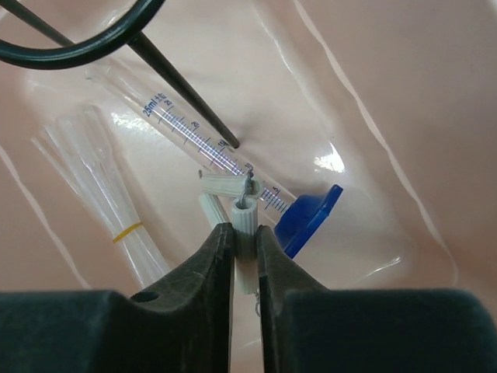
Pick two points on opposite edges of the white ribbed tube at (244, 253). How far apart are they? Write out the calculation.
Real size ≈ 3.8 cm
Edges: (244, 200), (245, 293)
Size in the image = √((245 − 244)² + (293 − 200)²) = 93 px
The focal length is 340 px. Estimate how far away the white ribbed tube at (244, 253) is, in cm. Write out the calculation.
Depth = focal length × real size / size in the image = 340 × 3.8 / 93 = 13.9 cm
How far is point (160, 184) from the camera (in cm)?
22.0
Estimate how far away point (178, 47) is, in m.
0.212
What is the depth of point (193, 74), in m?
0.212
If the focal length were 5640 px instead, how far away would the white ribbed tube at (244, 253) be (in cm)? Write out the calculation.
Depth = focal length × real size / size in the image = 5640 × 3.8 / 93 = 230.5 cm
